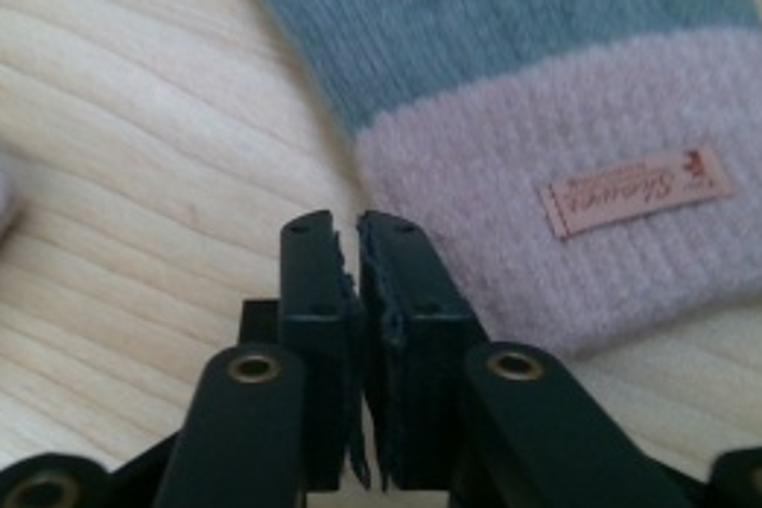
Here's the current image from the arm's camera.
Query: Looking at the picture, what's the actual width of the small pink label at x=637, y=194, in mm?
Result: About 11 millimetres
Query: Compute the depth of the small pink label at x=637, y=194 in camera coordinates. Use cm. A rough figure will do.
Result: About 12 centimetres
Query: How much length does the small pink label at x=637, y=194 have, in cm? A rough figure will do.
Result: About 3 centimetres
